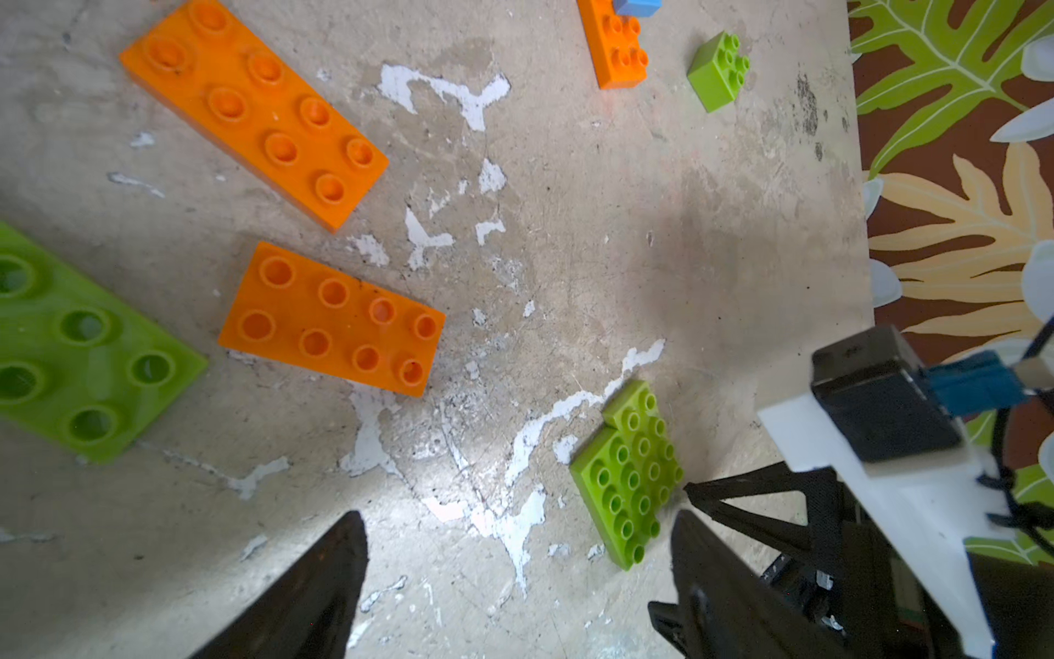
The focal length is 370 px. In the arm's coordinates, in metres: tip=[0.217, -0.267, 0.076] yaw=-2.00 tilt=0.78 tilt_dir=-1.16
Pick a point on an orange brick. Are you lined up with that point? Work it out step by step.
Orange brick: at (199, 60)
Spot straight below the gripper: (432, 469)
Offset right in the picture ≈ -0.077 m
Offset up in the picture ≈ 0.121 m
Picture right, in the arm's axes = (cos(yaw), sin(yaw)) = (cos(-2.00), sin(-2.00)) = (-0.416, -0.909)
Picture up, in the arm's axes = (-sin(yaw), cos(yaw)) = (0.909, -0.416)
Move = offset right × picture right + offset up × picture up = -0.077 × (-0.416, -0.909) + 0.121 × (0.909, -0.416) = (0.142, 0.020) m
New position = tip + move = (0.217, -0.267) + (0.142, 0.020) = (0.359, -0.247) m
Distance to move = √(0.142² + 0.020²) = 0.143 m
Lined up (within 0.02 m)? 0.143 ≥ 0.02, so no
